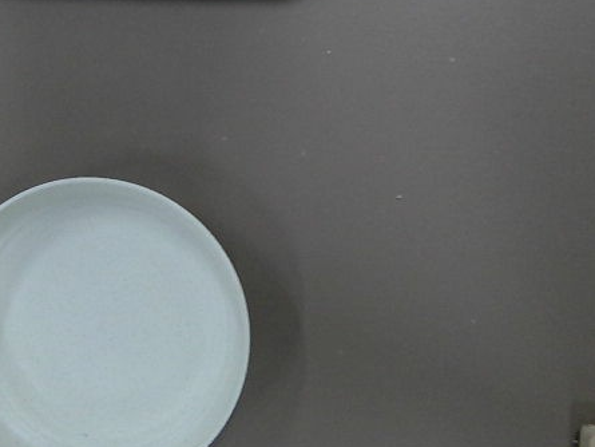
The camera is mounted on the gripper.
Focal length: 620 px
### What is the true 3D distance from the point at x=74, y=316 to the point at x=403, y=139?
Looks like 24.5 cm.

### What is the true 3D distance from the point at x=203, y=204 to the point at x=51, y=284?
Looks like 11.4 cm.

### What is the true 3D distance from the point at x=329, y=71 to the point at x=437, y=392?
Looks like 22.0 cm.

